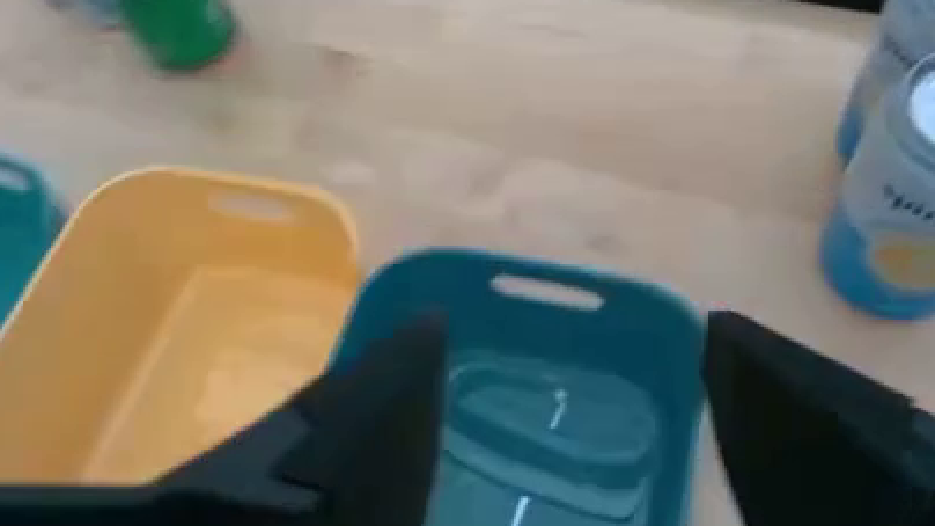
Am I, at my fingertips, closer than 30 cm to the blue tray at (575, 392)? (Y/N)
Y
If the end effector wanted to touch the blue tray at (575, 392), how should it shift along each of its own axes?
The fingertips will meet the blue tray at (575, 392) after a gripper-frame move of 2.1 cm to the right, 14.7 cm down and 19.9 cm forward.
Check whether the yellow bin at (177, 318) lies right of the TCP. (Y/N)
N
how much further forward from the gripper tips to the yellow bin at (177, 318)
About 25.9 cm, forward only.
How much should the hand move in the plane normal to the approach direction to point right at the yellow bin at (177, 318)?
You'd move 18.8 cm to the left and 14.2 cm down.
